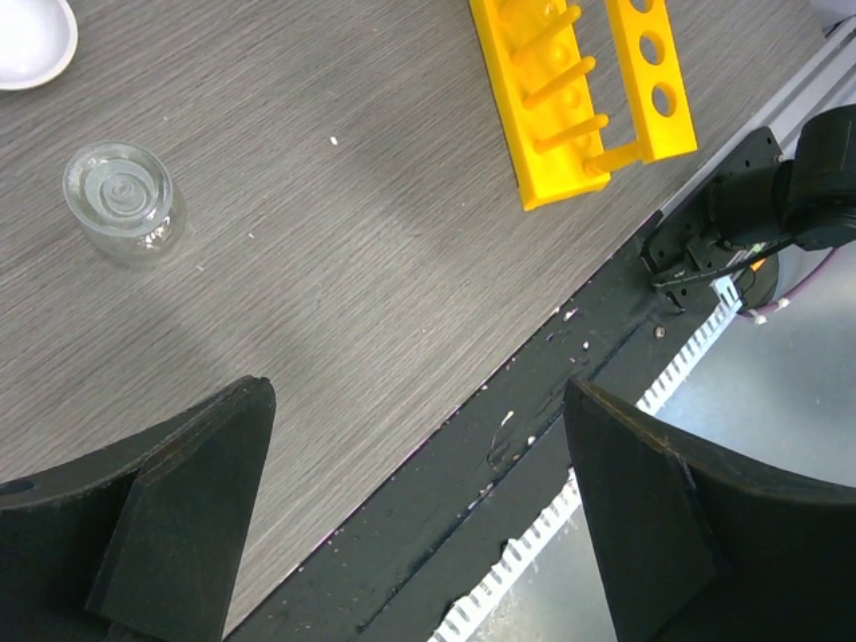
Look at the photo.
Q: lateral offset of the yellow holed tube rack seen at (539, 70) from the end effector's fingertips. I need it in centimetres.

right 8.6 cm

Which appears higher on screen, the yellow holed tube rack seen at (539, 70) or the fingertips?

the yellow holed tube rack seen at (539, 70)

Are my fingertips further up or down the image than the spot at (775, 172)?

down

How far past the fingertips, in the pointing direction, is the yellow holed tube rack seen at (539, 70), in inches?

11.8 in

